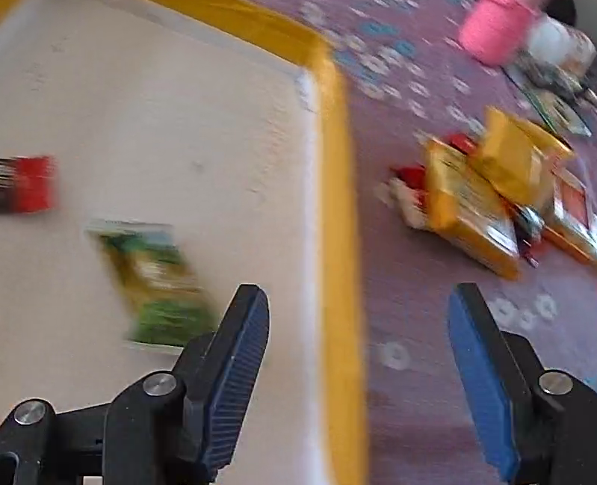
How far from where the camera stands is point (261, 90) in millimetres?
316

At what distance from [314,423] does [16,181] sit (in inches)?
6.77

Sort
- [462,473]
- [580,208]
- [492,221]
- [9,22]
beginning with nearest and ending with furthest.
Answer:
[462,473] → [9,22] → [492,221] → [580,208]

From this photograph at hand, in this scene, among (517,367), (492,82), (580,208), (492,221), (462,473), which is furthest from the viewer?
(492,82)

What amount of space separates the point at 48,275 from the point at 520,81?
0.59 metres

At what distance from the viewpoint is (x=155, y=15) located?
0.991ft

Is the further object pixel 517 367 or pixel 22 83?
pixel 22 83

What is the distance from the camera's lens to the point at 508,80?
1.774 ft

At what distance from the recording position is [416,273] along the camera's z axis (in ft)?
0.91

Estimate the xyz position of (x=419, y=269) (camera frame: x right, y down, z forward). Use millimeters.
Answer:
(75, 18, 282)

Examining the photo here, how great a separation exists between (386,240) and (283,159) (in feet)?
0.27

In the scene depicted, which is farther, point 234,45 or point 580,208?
point 580,208

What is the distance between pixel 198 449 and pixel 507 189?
0.31m

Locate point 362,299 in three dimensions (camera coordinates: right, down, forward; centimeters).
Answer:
(3.4, 3.2, 25.1)

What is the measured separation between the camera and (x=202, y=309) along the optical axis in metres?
0.19

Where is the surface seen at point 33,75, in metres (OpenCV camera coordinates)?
(-0.163, -0.092, 0.232)

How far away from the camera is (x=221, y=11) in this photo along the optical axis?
0.31m

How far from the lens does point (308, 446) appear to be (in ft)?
0.62

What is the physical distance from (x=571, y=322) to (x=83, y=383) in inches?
12.83

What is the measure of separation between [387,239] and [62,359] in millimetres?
200

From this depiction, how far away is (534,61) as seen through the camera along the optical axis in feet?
1.82

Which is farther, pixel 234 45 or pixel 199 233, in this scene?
pixel 234 45

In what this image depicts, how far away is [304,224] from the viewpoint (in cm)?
26.1
